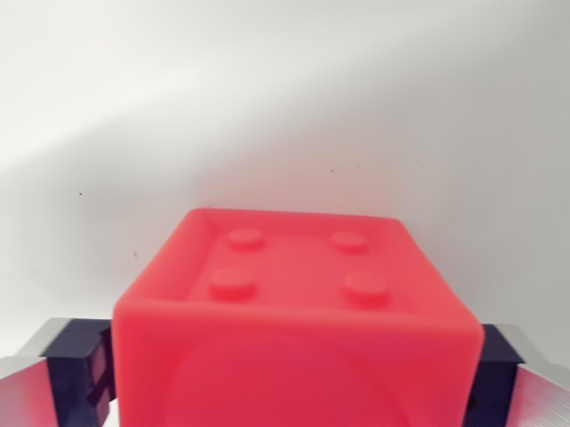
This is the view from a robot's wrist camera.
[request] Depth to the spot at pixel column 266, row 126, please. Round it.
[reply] ~10 centimetres
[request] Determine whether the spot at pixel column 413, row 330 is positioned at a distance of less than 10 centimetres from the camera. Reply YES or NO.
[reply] YES
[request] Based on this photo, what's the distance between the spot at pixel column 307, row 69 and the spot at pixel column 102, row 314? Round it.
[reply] ~8 centimetres
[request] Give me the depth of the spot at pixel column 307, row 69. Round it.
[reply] ~10 centimetres
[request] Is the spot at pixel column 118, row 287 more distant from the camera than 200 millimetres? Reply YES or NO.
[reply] NO
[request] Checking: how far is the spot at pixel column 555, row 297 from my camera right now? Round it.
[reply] ~12 centimetres
